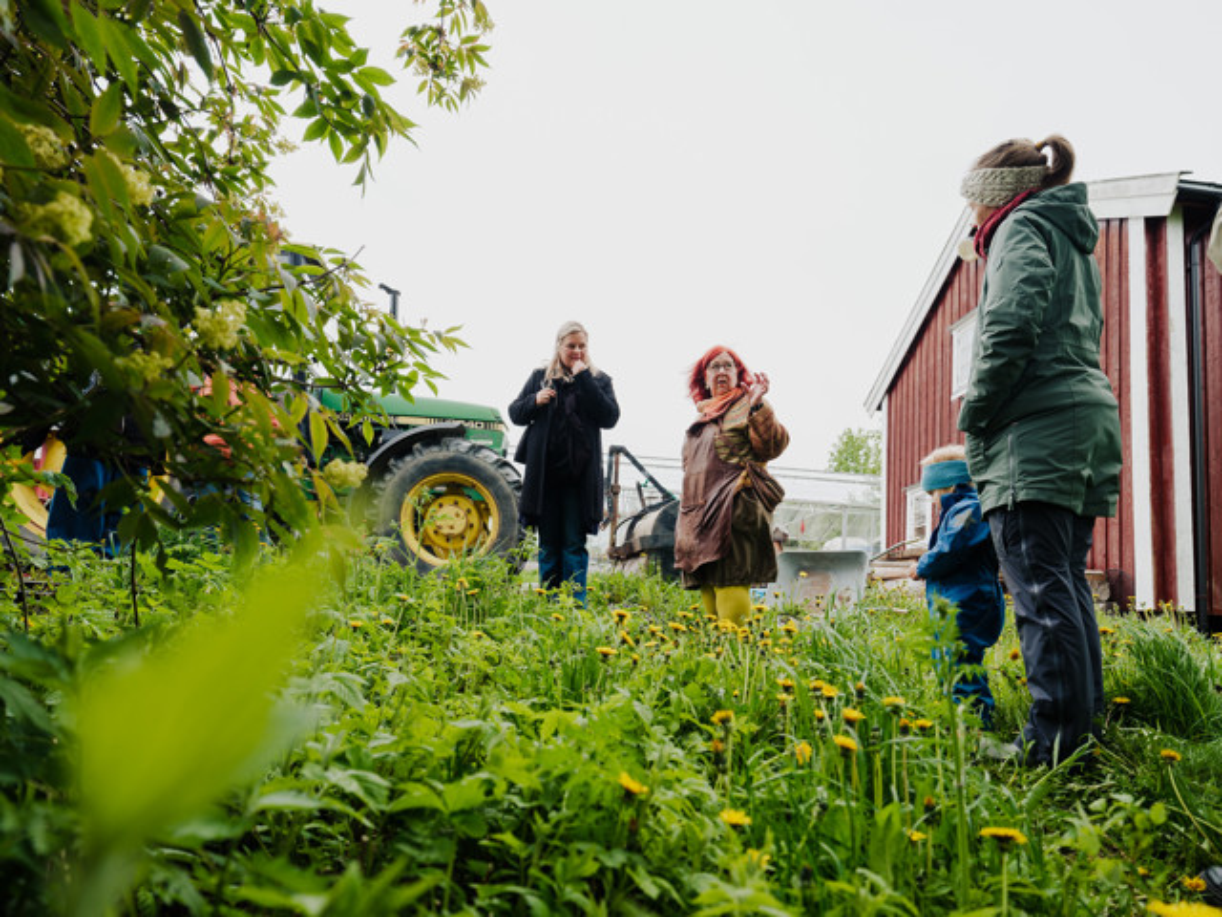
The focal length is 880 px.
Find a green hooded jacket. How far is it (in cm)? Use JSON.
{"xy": [1043, 363], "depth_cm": 242.7}
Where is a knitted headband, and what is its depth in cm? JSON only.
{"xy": [1001, 184], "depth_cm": 255.3}
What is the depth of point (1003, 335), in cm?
239.1
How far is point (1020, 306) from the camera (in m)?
2.373
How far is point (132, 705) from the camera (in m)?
0.754
